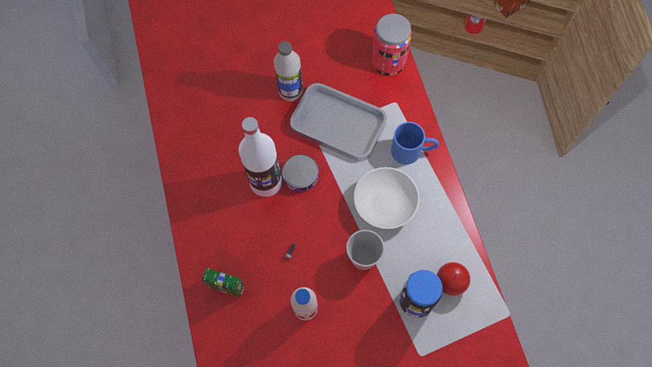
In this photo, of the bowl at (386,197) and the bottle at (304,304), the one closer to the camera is the bottle.
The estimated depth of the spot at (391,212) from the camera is 5 feet.
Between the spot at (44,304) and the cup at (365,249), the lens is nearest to the cup at (365,249).
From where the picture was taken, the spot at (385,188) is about 5 feet away.
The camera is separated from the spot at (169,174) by 5 feet.
